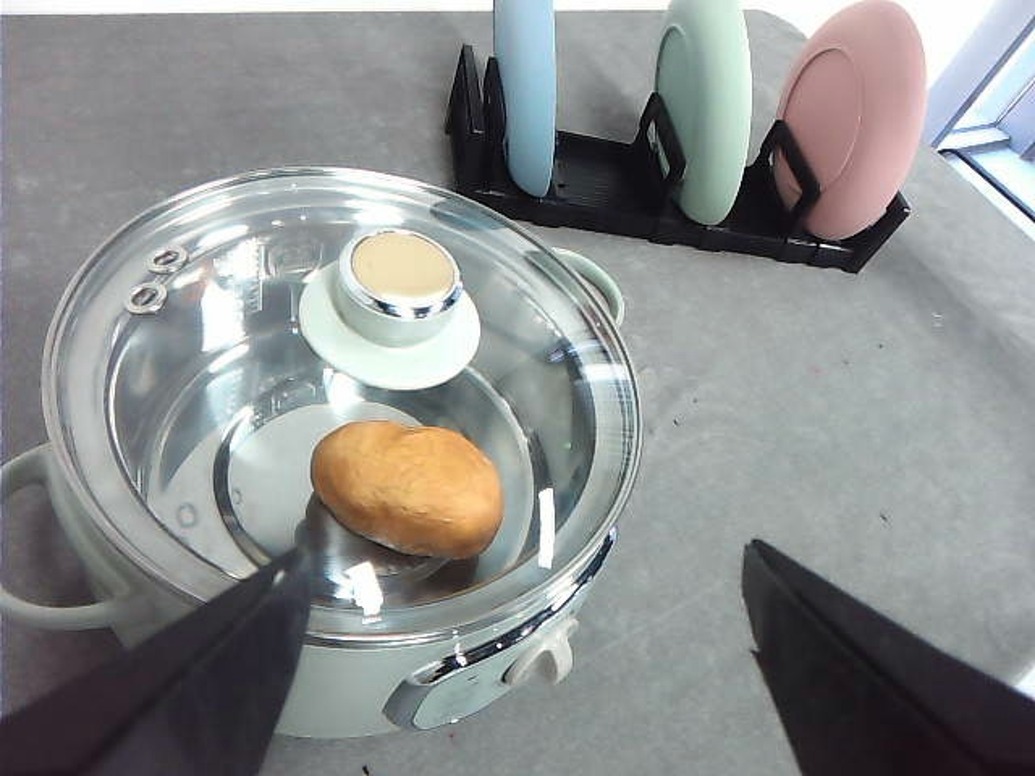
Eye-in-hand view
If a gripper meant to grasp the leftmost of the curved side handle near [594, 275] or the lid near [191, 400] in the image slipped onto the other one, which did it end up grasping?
the curved side handle
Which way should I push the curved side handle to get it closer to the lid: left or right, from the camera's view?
left
